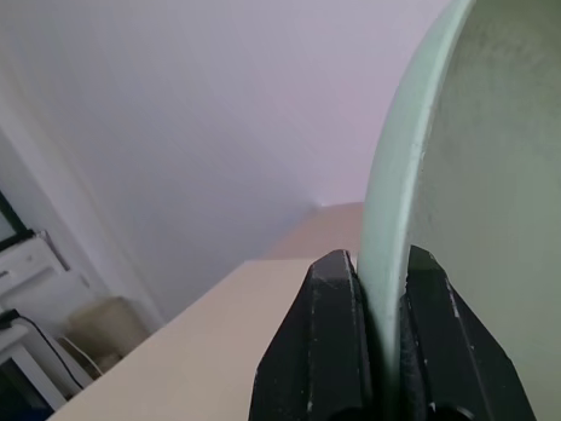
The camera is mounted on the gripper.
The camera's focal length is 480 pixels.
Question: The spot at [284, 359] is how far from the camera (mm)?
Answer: Roughly 63 mm.

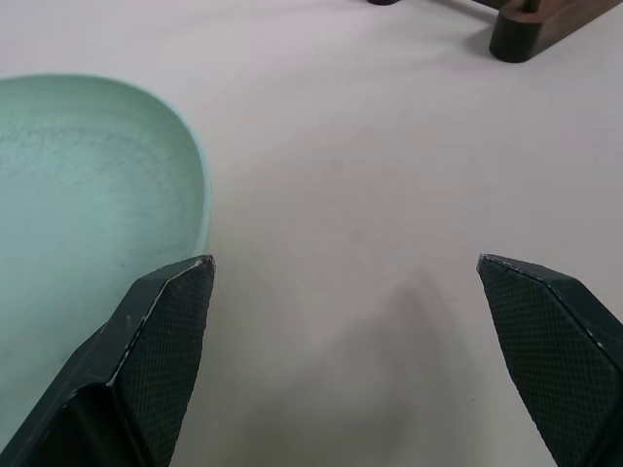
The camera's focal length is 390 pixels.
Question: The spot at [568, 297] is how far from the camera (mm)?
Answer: Roughly 71 mm.

